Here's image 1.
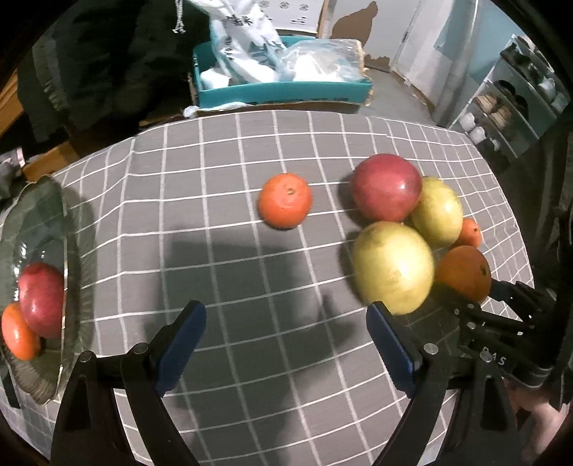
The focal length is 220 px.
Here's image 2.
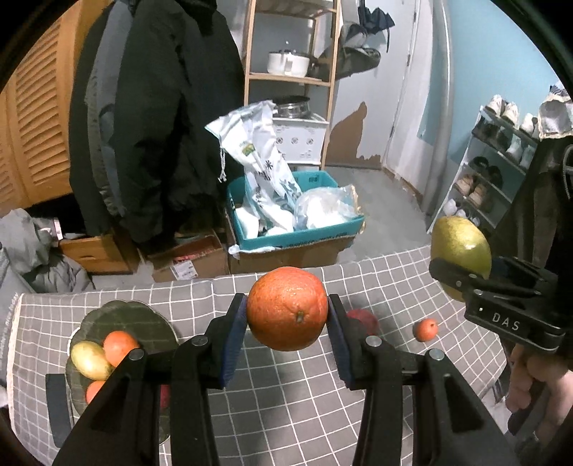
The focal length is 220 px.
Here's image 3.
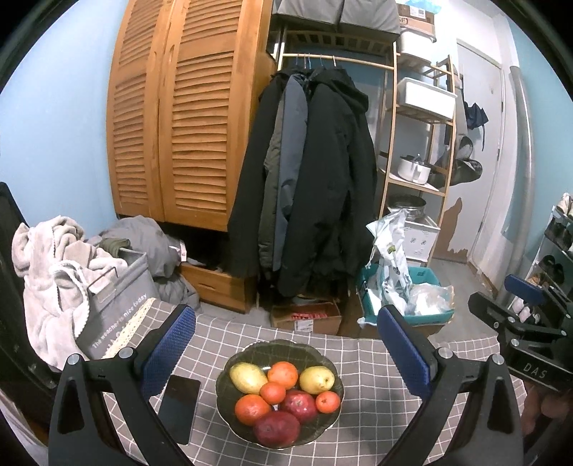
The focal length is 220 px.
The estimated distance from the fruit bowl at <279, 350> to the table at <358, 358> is 18.5 centimetres.
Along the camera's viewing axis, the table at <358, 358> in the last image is 43.5 centimetres out.
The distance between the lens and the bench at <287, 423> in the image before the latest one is 22.7 centimetres.
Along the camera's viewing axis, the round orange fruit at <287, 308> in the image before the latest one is 9.6 centimetres out.
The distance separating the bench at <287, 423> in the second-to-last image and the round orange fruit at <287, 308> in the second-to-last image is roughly 25.6 centimetres.
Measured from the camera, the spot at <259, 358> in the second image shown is 29.6 centimetres away.
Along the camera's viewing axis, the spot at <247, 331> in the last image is 50.0 centimetres out.
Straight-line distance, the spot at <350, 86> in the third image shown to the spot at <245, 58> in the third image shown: 35.1 centimetres.
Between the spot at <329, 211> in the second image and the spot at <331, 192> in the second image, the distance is 5.7 centimetres.
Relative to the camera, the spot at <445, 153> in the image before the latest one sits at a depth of 112.9 centimetres.
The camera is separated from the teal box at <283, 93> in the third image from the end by 32.8 centimetres.
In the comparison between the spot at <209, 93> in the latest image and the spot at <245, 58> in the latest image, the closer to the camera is the spot at <245, 58> in the latest image.
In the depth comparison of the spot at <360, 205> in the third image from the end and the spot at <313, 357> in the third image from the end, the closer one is the spot at <313, 357> in the third image from the end.
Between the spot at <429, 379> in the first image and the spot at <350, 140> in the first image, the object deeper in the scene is the spot at <350, 140> in the first image.
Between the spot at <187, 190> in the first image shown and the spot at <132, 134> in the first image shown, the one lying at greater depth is the spot at <132, 134> in the first image shown.
